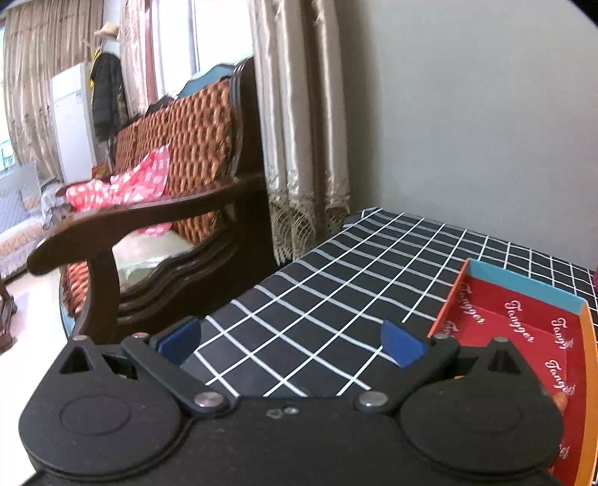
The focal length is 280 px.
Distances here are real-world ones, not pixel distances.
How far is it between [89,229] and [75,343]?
0.43 metres

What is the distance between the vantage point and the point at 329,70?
459 millimetres

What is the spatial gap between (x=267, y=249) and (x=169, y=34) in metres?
1.37

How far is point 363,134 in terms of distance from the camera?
0.56 metres

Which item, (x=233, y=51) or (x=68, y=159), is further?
(x=68, y=159)

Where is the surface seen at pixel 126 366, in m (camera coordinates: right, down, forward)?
(-0.057, 0.038, 0.077)

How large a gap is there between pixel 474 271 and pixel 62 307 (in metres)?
0.86

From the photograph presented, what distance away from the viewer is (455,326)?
25.1 centimetres

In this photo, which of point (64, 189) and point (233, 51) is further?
point (64, 189)

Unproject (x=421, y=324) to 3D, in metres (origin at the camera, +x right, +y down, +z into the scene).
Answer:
(0.135, 0.075, 0.267)

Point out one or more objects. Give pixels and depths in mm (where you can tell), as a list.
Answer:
- table (336, 284): 346 mm
- orange (561, 400)
- dark wooden sofa (168, 224)
- curtain (299, 131): 504 mm

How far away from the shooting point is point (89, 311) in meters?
0.45

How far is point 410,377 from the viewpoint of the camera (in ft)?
0.22

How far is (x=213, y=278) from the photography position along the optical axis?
660 mm

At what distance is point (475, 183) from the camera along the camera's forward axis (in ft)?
1.42

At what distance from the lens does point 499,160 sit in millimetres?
382

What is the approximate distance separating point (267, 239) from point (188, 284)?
0.792 feet

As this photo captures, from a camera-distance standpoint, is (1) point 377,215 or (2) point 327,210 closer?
(1) point 377,215
